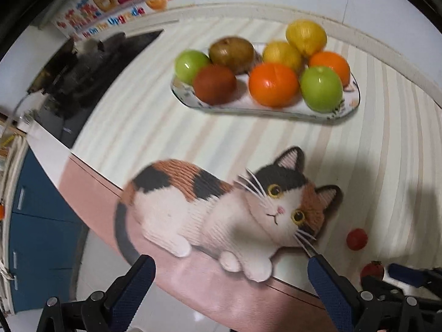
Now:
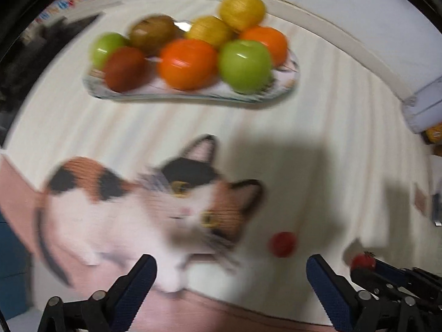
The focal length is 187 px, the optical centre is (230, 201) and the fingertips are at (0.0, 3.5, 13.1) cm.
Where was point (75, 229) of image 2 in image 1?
[166, 224]
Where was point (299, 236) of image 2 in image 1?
[368, 234]
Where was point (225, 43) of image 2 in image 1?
[302, 68]
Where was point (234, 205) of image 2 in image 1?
[318, 206]
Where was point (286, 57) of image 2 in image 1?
[349, 79]
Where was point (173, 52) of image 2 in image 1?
[262, 74]
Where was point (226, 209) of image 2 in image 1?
[312, 209]
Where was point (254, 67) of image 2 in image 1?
[330, 91]
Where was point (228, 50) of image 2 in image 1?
[307, 75]
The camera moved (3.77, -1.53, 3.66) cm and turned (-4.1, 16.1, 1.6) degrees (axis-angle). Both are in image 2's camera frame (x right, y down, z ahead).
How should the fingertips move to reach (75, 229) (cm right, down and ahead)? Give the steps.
In image 1: (166, 224)
Lens distortion: too large to triangulate
Depth ≈ 15.5 cm
Right of the camera ≈ -17.5 cm
Down from the camera ≈ 3.2 cm
From the fingertips = (right, down, depth) - fingertips = (-17.5, 3.2, 15.5) - (0.0, 3.5, 13.1) = (-17.5, -0.3, 2.4) cm
Between the fingers? no
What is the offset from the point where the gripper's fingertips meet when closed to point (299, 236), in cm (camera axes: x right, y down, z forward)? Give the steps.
In image 1: (368, 234)
Lens distortion: too large to triangulate
Depth ≈ 18.4 cm
Right of the camera ≈ 7.3 cm
Down from the camera ≈ 3.7 cm
From the fingertips = (right, down, depth) - fingertips = (7.3, 3.7, 18.4) - (0.0, 3.5, 13.1) = (7.3, 0.2, 5.3) cm
Between the fingers? no
